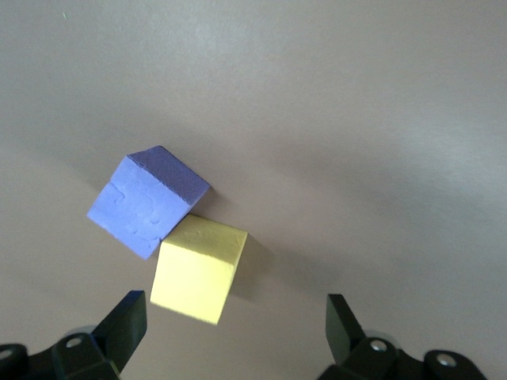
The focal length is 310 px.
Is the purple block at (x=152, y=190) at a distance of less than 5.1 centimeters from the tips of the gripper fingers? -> no
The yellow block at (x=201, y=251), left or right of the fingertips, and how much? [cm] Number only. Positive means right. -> -3.2
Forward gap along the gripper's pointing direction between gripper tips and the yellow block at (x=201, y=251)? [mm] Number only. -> 75
